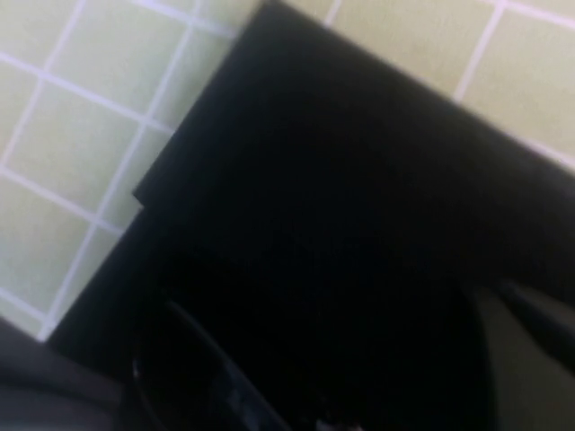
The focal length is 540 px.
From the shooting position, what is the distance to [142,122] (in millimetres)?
202

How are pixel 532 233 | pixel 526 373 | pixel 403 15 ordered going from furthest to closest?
pixel 403 15, pixel 532 233, pixel 526 373

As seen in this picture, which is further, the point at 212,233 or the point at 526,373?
the point at 212,233

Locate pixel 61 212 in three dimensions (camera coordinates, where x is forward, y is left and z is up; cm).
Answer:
(20.4, 8.3, 0.6)

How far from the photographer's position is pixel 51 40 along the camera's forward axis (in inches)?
8.65

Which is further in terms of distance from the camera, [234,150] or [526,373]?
[234,150]

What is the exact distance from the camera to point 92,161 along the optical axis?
8.07 inches

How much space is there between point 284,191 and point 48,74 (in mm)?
112

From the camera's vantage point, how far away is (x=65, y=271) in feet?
0.651

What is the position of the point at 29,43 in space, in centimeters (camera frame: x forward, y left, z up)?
(22.2, 10.4, 7.4)

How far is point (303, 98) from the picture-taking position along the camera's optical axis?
18.4 centimetres

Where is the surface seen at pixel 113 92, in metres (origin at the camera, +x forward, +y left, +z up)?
(0.208, 0.065, 0.051)

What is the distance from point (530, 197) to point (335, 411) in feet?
0.280

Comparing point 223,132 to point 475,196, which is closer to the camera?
point 475,196

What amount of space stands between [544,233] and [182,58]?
0.137m

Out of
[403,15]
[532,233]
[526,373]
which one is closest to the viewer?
[526,373]

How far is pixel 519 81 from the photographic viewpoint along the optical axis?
0.171 meters

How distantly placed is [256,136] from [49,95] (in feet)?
0.294

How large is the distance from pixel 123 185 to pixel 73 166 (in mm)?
24

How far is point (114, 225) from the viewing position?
0.197 m

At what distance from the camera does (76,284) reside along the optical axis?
7.70 inches

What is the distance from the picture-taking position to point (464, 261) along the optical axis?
0.163 m

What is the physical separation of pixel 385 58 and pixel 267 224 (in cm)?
6.8
